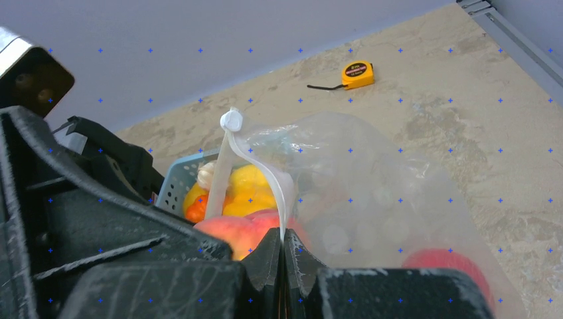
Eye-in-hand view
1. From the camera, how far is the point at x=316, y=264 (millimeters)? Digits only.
90
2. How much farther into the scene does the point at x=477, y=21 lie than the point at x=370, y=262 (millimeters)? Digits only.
253
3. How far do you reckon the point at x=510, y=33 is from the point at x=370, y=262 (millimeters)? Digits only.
495
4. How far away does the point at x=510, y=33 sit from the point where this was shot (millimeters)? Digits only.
495
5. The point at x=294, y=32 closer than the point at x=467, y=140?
no
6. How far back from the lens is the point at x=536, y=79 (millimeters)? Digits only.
408
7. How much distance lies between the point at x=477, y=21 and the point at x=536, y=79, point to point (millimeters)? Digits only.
189
